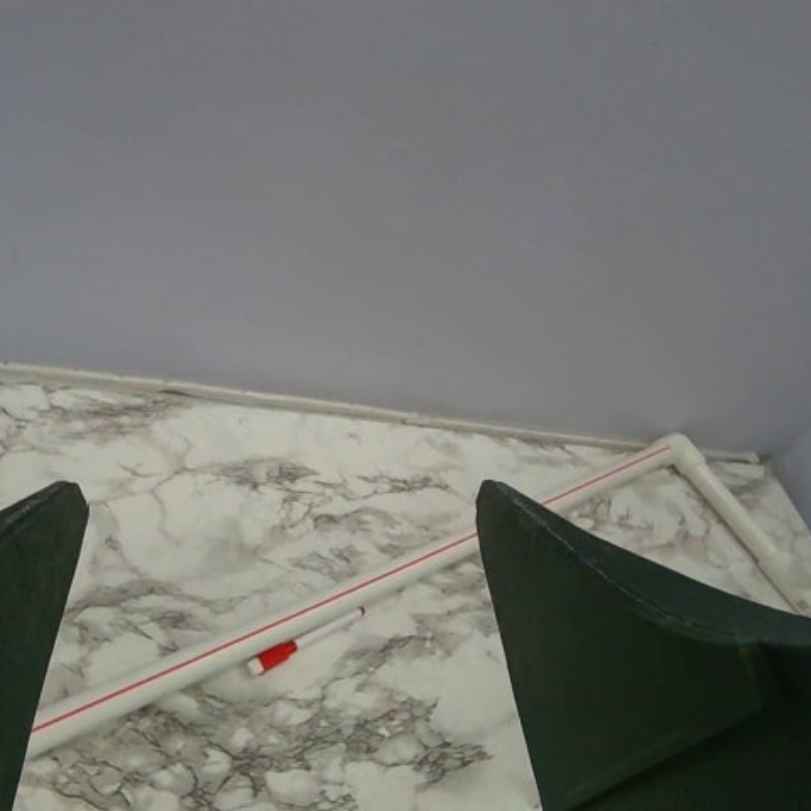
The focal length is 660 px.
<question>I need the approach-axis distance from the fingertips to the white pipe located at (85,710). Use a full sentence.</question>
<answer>The fingertips would draw even with the white pipe located at (85,710) after a forward move of 0.045 meters.</answer>
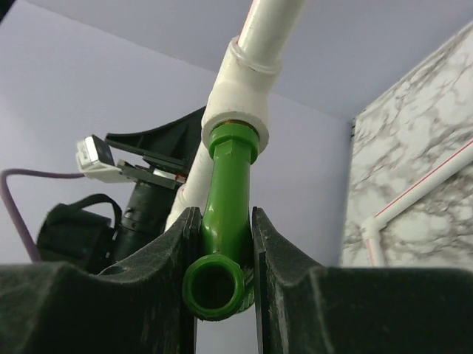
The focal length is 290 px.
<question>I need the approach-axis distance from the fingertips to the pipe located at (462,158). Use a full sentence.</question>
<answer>The fingertips would draw even with the pipe located at (462,158) after a forward move of 0.215 meters.</answer>
